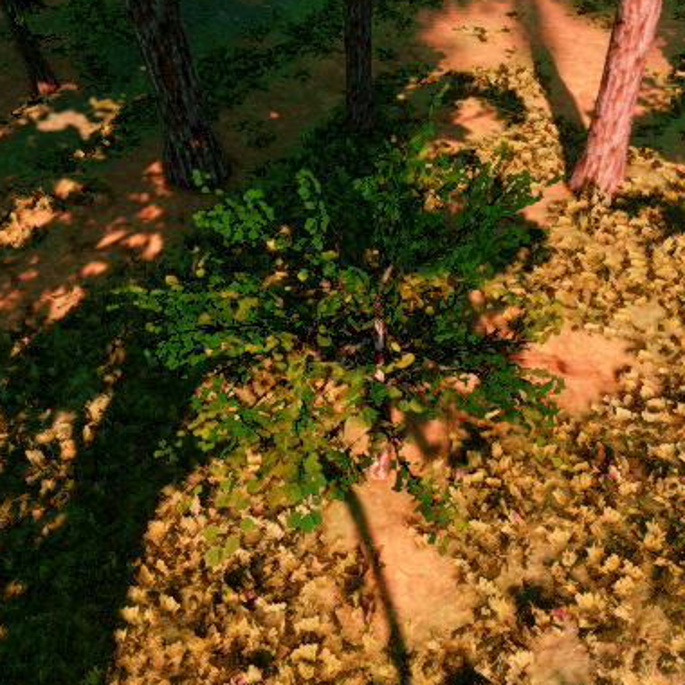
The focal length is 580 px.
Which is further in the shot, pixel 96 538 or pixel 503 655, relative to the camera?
pixel 96 538

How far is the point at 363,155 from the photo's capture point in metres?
13.6

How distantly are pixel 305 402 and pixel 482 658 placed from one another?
425 centimetres

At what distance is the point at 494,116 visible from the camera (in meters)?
14.2

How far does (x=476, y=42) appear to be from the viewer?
16.6 m

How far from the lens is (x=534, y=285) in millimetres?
10303

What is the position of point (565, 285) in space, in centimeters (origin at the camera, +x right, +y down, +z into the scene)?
(414, -106, 1018)

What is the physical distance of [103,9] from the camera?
55.1ft

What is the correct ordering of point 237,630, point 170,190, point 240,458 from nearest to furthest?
point 240,458, point 237,630, point 170,190

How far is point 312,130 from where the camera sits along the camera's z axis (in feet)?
44.8

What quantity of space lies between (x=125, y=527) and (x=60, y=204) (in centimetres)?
743

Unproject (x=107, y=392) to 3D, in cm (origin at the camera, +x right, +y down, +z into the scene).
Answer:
(-372, 74, 1000)

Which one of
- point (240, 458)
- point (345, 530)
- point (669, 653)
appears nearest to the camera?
point (240, 458)

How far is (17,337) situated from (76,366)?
4.51 ft

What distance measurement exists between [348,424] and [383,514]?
155 cm

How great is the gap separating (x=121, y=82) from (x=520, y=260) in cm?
1176

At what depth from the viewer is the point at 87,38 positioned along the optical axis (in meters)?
16.3

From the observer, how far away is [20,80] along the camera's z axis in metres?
15.4

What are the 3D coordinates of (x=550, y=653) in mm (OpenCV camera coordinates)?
(2361, 3448, 6529)

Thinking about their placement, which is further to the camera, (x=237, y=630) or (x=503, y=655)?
(x=237, y=630)

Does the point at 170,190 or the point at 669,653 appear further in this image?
the point at 170,190

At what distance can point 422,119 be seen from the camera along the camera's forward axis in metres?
14.3

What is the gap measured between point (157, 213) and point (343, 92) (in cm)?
621
